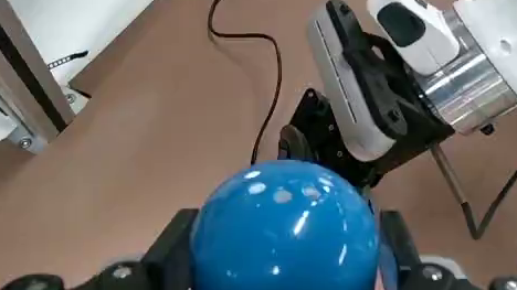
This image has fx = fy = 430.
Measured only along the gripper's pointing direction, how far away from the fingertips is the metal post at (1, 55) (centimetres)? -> approx. 16.6 centimetres
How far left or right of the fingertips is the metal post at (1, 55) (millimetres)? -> 229 millimetres to the left
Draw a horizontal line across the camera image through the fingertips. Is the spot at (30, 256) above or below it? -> below
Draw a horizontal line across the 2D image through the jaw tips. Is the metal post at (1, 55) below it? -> no
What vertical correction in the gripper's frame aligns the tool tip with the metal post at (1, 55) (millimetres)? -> 53 millimetres up
